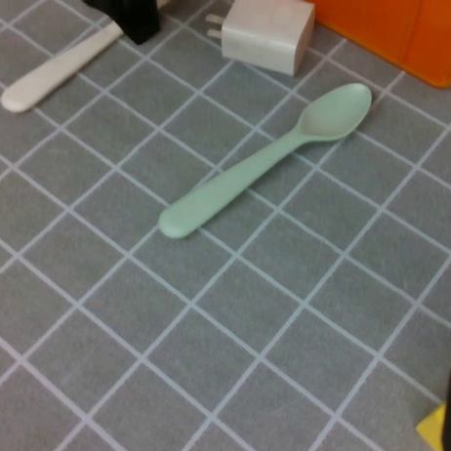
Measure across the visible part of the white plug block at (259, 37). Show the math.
Physical size: about 6.4 cm
Endpoints: (219, 37), (310, 37)
Apparent size = 310 - 219 = 91 px
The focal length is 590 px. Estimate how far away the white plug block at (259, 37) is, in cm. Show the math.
Depth = focal length * physical size / apparent size = 590 * 6.4 / 91 = 41.5 cm
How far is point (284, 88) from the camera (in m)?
0.407
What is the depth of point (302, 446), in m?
0.298
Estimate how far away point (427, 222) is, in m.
0.360
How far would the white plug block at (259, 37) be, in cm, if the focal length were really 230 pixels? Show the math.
Depth = focal length * physical size / apparent size = 230 * 6.4 / 91 = 16.2 cm
